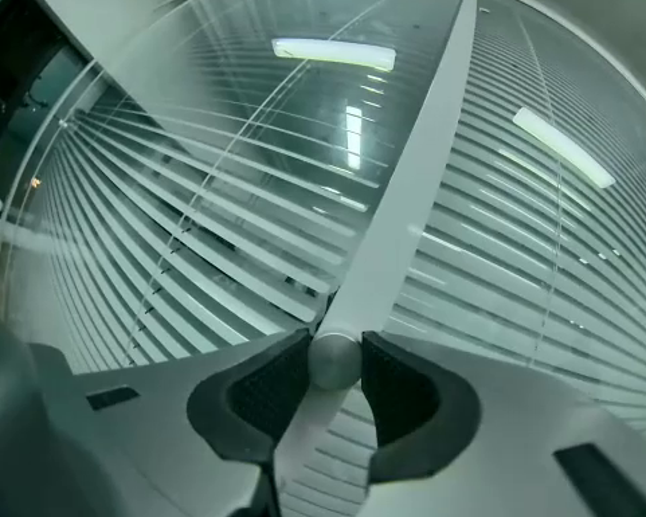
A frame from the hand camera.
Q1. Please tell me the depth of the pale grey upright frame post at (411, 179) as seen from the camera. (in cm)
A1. 10.5 cm from the camera.

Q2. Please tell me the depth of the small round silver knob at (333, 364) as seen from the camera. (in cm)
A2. 10.3 cm from the camera.

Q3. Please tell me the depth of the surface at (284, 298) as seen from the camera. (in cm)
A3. 14.3 cm from the camera.

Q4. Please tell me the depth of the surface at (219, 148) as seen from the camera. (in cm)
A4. 17.8 cm from the camera.

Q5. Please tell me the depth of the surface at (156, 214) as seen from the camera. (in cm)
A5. 17.7 cm from the camera.

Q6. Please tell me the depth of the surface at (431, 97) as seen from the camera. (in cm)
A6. 10.2 cm from the camera.

